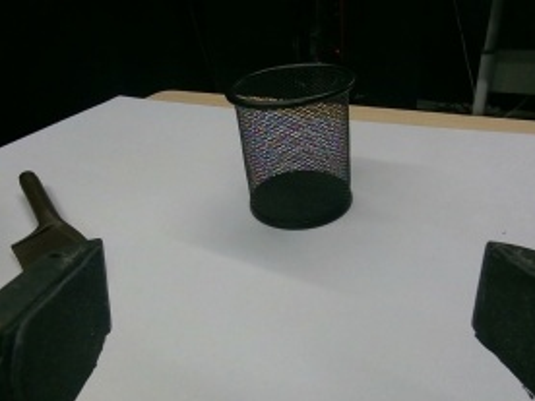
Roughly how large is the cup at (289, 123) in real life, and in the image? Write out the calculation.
Real span ≈ 12.7 cm
Opposite edges: (289, 64), (289, 227)
Span in pixels = 227 - 64 = 163 px
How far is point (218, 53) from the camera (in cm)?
163.1
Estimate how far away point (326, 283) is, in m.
0.27
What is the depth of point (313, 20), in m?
1.80
